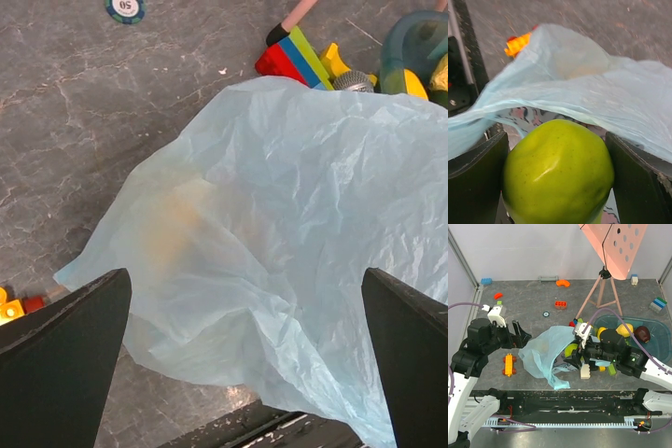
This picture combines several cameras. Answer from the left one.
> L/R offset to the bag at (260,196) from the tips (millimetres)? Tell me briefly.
Should be 9mm right.
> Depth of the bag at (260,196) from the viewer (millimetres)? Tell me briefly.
Depth: 297mm.
